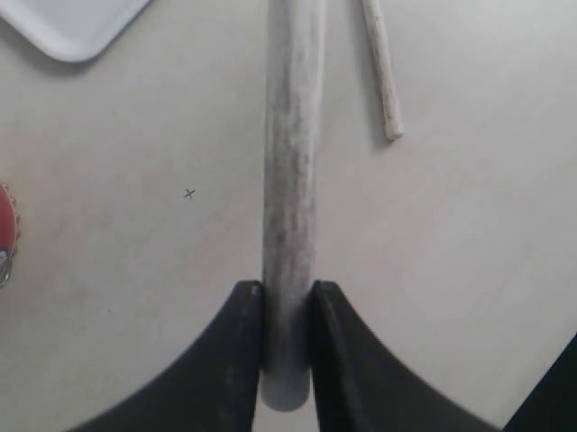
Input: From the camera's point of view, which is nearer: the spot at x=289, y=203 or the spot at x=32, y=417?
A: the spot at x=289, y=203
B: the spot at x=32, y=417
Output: A
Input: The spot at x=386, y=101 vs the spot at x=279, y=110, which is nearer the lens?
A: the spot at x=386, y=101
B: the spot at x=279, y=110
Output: B
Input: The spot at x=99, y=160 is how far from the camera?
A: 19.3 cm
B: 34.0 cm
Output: B
